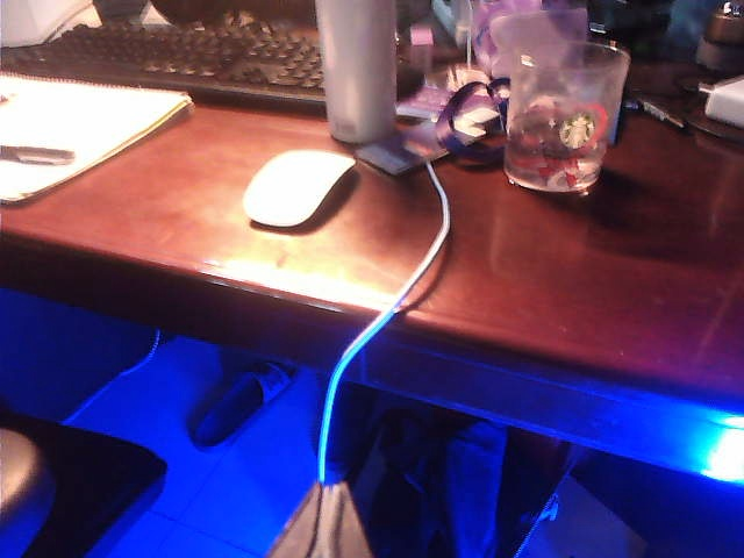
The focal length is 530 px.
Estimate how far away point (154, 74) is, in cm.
58.5
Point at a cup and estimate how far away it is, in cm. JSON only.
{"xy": [566, 84], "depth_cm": 35.1}
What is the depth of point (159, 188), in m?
0.421
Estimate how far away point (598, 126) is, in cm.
37.0
